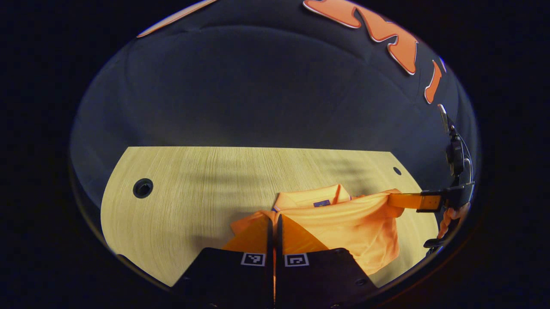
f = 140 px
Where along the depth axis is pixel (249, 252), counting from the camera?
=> Approximately 0.070 metres
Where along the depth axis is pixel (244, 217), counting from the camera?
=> Approximately 0.202 metres
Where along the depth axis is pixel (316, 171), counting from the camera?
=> Approximately 0.330 metres
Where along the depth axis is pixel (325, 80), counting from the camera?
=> Approximately 0.220 metres
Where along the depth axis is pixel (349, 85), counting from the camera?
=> Approximately 0.230 metres
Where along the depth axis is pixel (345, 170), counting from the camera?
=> Approximately 0.355 metres
